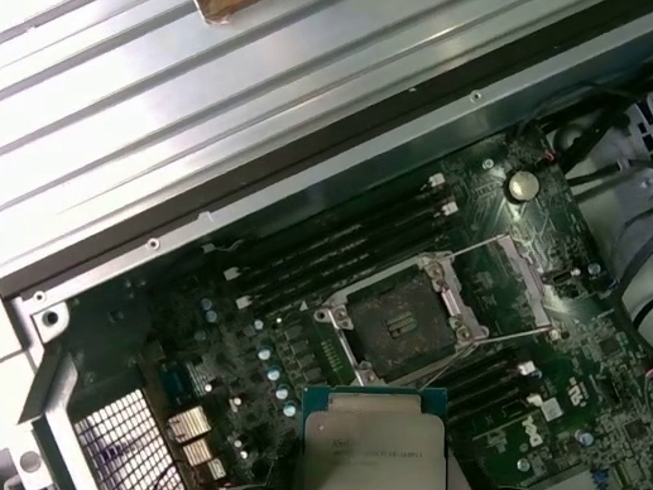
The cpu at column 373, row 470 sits 5.8 inches from the camera.
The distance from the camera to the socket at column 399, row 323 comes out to 13.2 inches.
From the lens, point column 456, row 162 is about 13.4 inches away.
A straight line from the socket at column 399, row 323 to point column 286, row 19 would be 9.3 inches long.
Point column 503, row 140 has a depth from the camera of 13.4 inches.
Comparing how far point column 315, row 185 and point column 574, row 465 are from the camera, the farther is point column 574, row 465.
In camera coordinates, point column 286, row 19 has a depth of 14.7 inches.
